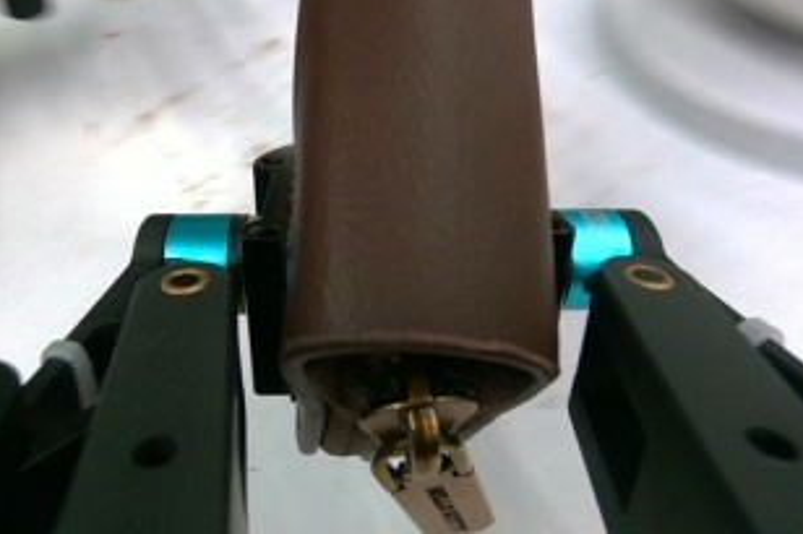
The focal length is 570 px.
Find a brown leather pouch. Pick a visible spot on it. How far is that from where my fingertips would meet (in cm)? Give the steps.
Where the fingertips would meet: at (383, 253), depth ≈ 11.2 cm
Brown leather pouch: at (421, 282), depth ≈ 6.7 cm
Forward = object depth − fingertip depth = 6.7 − 11.2 = -4.5 cm
Right of the fingertips ≈ 0.1 cm
Down from the fingertips ≈ 0.1 cm
Distance = √(forward² + right² + down²) = √((-4.5)² + 0.1² + 0.1²) = 4.5 cm
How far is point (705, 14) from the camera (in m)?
0.190
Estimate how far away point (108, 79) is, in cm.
29.2
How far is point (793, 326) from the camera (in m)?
0.135
